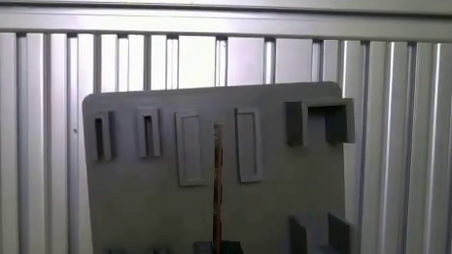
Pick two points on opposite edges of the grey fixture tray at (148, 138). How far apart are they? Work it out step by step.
Actual size ≈ 20.3 cm
Opposite edges: (90, 191), (342, 177)
Size in the image = √((342 − 90)² + (191 − 177)²) = 252 px
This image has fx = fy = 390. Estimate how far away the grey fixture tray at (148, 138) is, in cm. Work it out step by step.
Distance from the camera = focal length × actual size / size in the image = 390 × 20.3 / 252 = 31.4 cm
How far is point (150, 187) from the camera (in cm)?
30.3
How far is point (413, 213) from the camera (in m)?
0.322
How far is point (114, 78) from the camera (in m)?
0.304
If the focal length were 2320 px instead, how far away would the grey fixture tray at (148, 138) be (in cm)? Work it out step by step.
Distance from the camera = focal length × actual size / size in the image = 2320 × 20.3 / 252 = 186.9 cm
